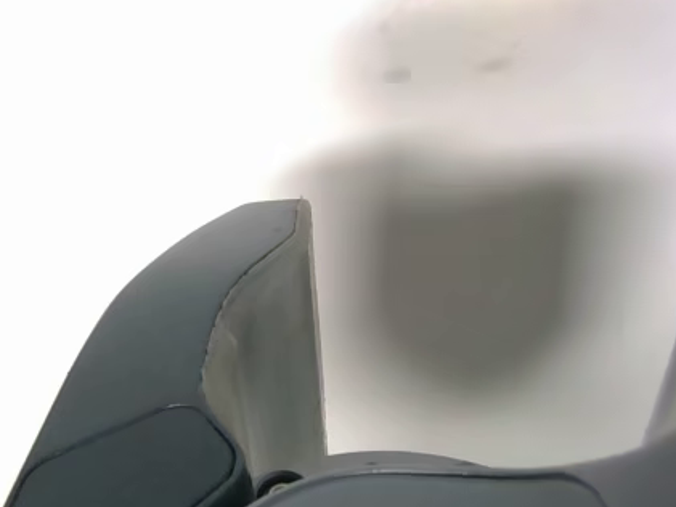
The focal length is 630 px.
(1) How long would a straight line from the spot at (416, 347) to the spot at (493, 373) be?
(1) 1.7 centimeters
(2) 0.9 centimeters
(3) 0.4 centimeters
(4) 3.3 centimeters
Solution: (4) 3.3 centimeters
(2) At what distance from the camera does the spot at (450, 445) appear?
(1) 50.4 centimeters
(2) 26.2 centimeters
(3) 13.6 centimeters
Solution: (2) 26.2 centimeters
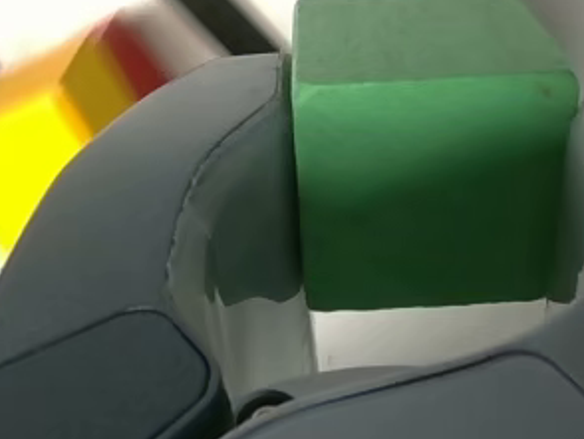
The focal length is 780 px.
(3) How long would a straight line from the spot at (308, 40) to the spot at (96, 62) be?
(1) 11.5 centimeters
(2) 20.5 centimeters
Solution: (1) 11.5 centimeters
(4) At what distance from the camera does the spot at (559, 72) appear?
(1) 13.8 centimeters
(2) 6.9 centimeters
(3) 9.7 centimeters
Solution: (3) 9.7 centimeters
